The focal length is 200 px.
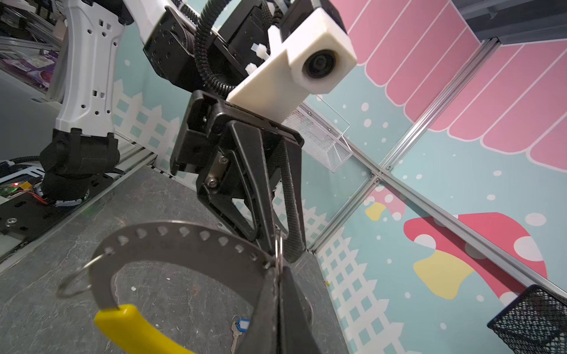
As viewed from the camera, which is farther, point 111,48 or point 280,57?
point 111,48

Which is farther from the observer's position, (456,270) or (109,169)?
(456,270)

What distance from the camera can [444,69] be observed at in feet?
2.286

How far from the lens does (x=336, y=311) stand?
0.666m

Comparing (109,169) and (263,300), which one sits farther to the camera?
(109,169)

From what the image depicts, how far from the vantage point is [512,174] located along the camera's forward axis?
1.566ft

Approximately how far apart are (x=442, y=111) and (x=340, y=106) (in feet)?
1.240

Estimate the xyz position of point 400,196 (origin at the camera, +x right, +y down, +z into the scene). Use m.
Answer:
(0.423, 0.089, 0.687)

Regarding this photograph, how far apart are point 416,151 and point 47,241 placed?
98.6 cm

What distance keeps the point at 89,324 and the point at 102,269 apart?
0.314m

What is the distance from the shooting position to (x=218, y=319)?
391 mm

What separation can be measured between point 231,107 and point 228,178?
47 mm

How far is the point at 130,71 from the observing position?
0.593m

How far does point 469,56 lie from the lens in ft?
2.264

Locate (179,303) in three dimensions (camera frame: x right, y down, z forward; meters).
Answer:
(-0.186, 0.235, 0.371)

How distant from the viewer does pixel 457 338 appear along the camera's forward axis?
0.419 m

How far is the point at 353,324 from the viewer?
60.5 cm

